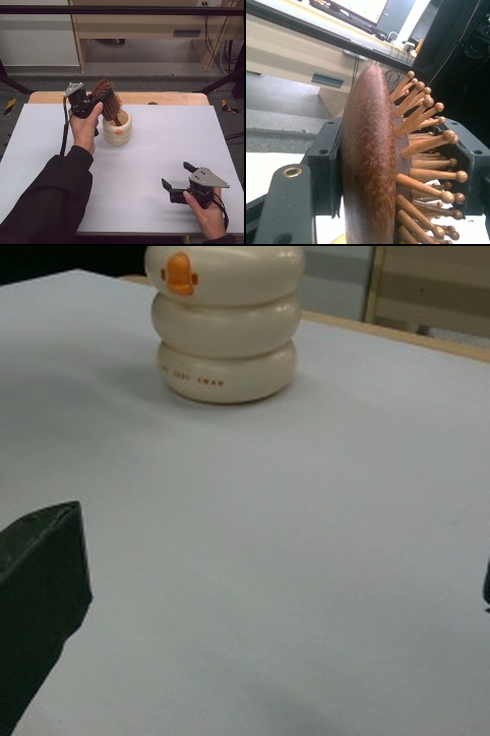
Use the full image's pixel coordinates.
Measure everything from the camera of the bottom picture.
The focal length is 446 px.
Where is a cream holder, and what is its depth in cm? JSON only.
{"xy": [225, 322], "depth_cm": 27.2}
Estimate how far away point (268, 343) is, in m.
0.29
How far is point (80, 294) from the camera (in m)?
0.54
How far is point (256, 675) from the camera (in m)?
0.15
